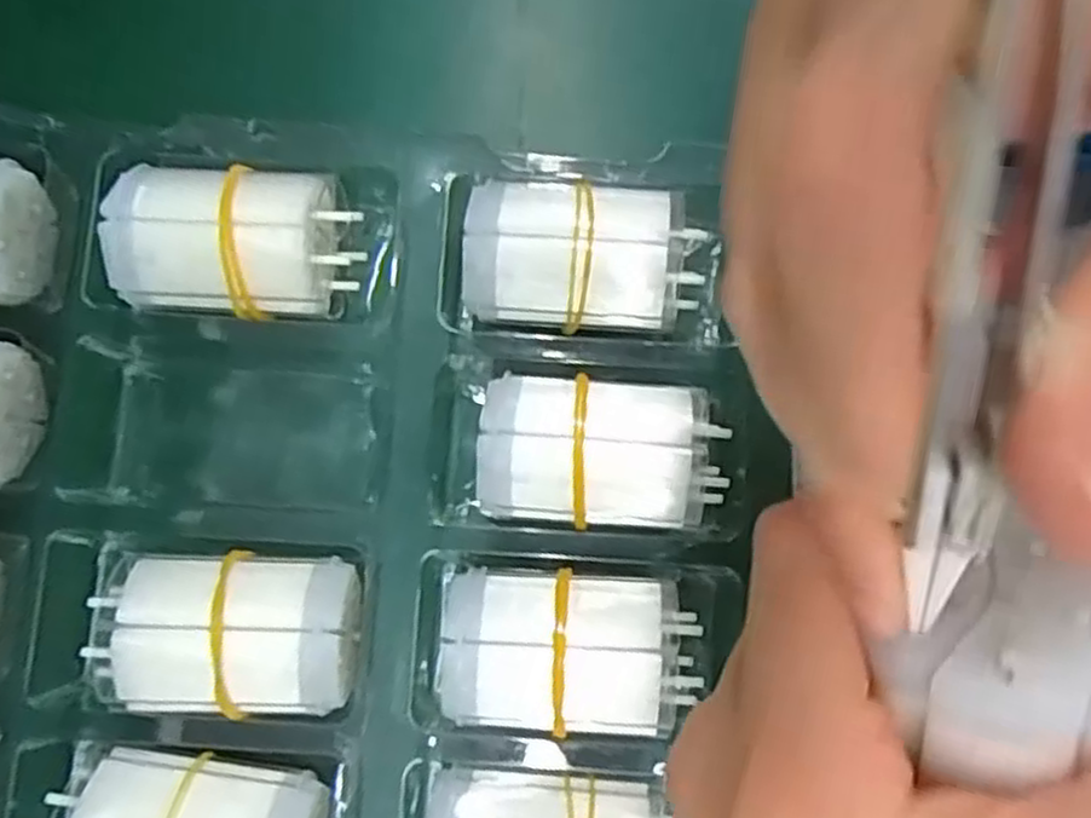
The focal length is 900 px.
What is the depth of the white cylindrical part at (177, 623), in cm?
23.8
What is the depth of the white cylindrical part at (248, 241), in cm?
25.5
